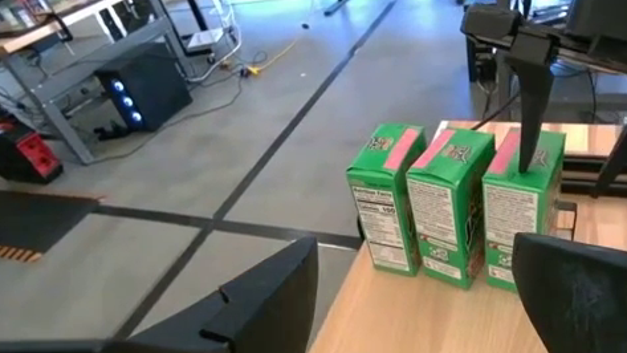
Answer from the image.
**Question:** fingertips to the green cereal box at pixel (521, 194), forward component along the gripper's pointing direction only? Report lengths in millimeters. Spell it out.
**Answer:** One hundred seventy-seven millimetres.

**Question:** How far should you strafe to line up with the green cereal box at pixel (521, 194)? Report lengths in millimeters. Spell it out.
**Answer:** Ninety-one millimetres right.

